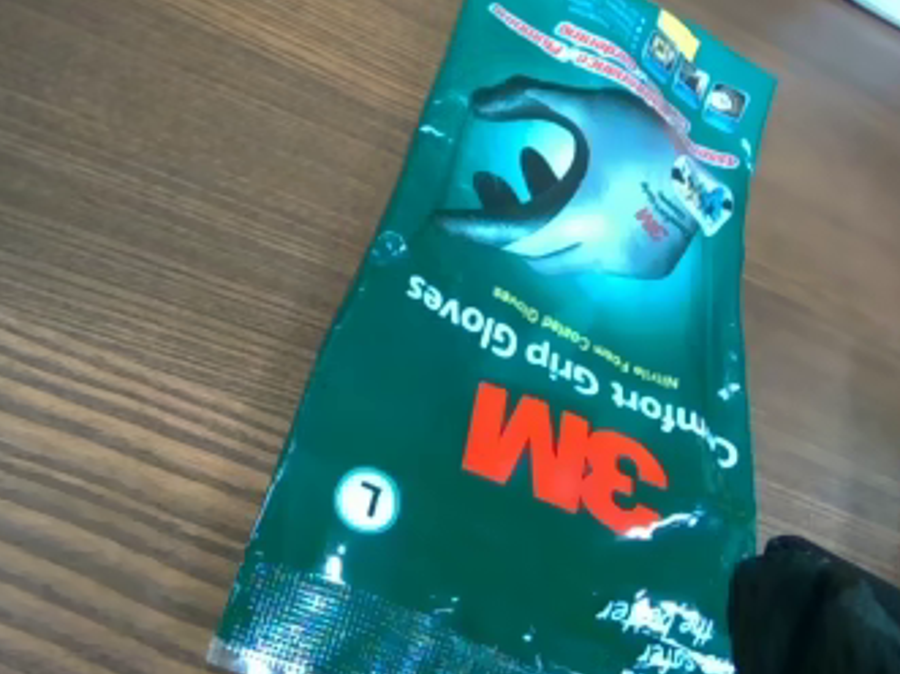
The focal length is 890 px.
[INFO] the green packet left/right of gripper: Right.
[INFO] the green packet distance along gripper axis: 101 millimetres.
